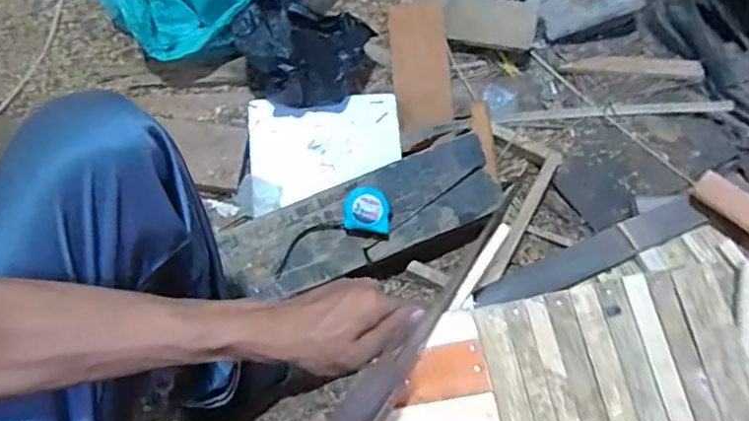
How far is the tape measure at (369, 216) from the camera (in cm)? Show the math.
Opposite edges: (366, 185), (366, 238)
Physical span ≈ 6.9 cm
Apparent span = 238 - 185 = 53 px
Focal length ≈ 580 px
Depth = focal length · physical span / apparent span = 580 · 6.9 / 53 = 75.5 cm
